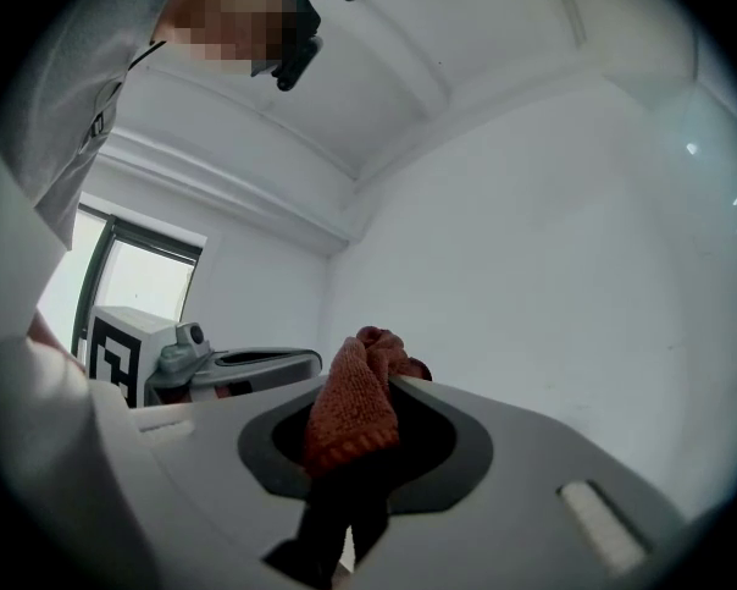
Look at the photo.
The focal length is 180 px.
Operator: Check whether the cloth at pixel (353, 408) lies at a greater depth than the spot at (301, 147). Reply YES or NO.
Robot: NO
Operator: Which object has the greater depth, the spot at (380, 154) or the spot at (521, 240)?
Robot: the spot at (380, 154)
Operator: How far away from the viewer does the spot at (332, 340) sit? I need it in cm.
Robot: approx. 143 cm
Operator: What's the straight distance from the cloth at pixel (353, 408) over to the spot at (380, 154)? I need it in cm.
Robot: approx. 228 cm
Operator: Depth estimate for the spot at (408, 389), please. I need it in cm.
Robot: approx. 9 cm
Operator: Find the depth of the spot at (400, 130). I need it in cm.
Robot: approx. 157 cm
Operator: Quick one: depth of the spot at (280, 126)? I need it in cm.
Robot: approx. 136 cm
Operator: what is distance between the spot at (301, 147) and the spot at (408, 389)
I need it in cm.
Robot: approx. 227 cm
